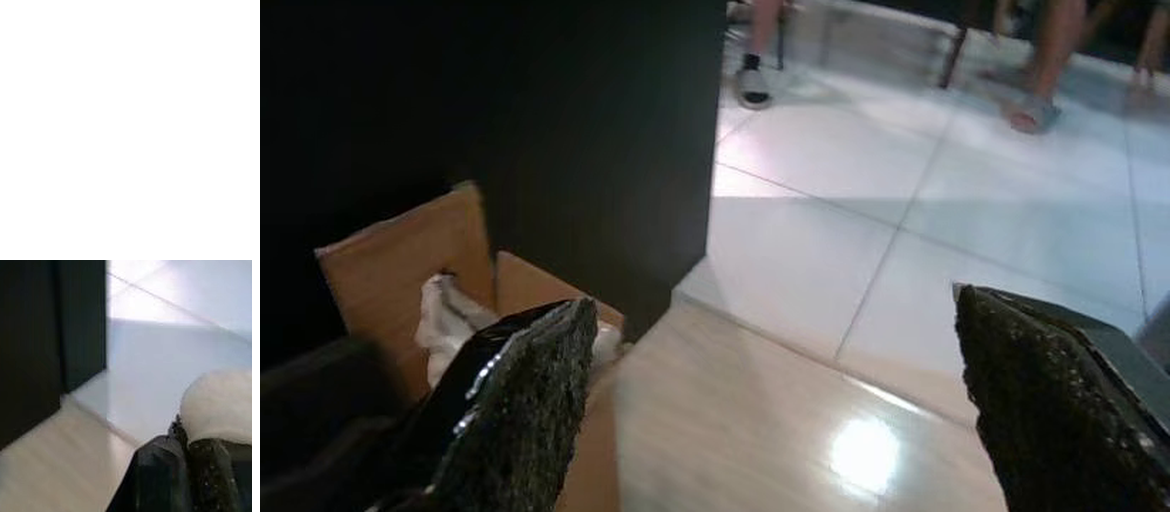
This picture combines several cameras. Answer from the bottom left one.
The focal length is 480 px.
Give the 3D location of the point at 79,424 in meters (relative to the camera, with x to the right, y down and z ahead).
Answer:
(-0.106, 0.089, 1.081)

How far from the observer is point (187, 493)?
0.234 feet

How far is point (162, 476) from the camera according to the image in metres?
0.074

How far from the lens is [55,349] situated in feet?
3.270

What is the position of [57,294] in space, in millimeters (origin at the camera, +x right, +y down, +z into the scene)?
(-131, -176, 925)

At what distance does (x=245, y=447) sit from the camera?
83 mm

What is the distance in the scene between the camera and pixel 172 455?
0.263ft

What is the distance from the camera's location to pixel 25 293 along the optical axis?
0.862 m

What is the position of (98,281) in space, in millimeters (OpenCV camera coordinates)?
(-55, -217, 997)

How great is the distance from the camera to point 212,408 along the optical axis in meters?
0.094

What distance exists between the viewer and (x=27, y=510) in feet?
3.006

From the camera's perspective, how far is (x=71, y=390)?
1.135 m
